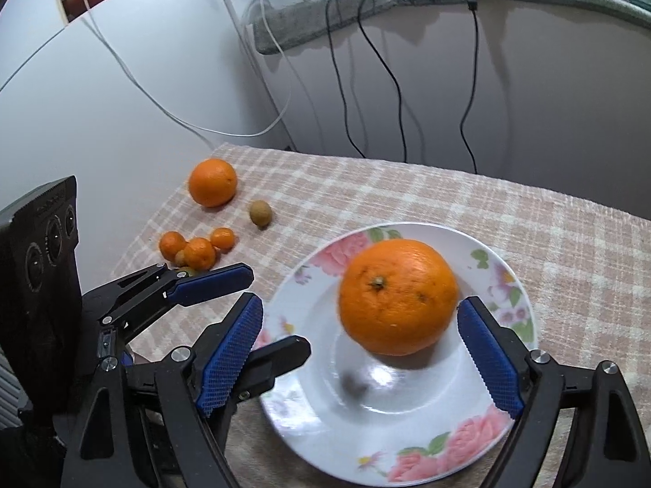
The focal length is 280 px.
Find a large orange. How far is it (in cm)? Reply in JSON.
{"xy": [396, 304], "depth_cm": 13.8}
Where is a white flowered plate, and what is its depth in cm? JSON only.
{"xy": [446, 389], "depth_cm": 14.6}
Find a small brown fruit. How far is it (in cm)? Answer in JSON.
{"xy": [260, 212], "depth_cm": 28.4}
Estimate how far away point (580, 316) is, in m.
0.148
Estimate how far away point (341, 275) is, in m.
0.207
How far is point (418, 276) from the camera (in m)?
0.144
